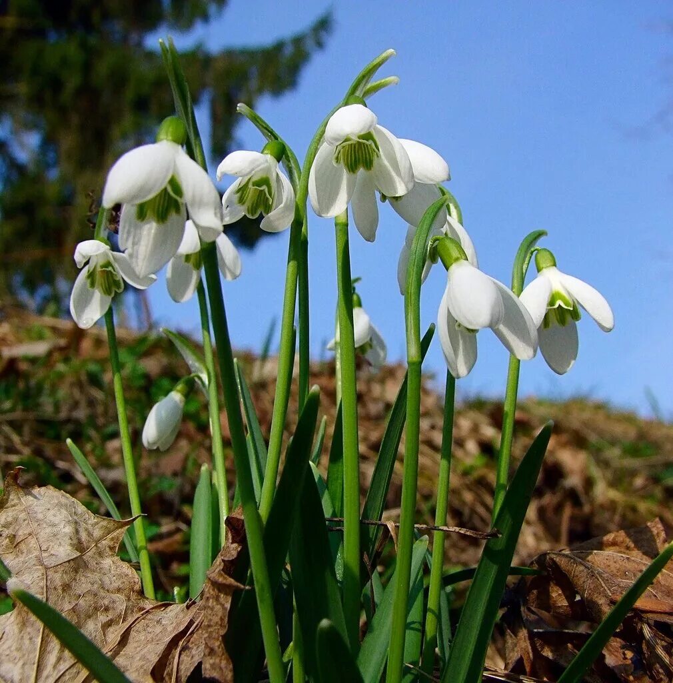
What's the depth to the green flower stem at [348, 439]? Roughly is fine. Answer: 22 centimetres
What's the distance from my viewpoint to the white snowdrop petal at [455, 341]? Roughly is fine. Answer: 22 centimetres
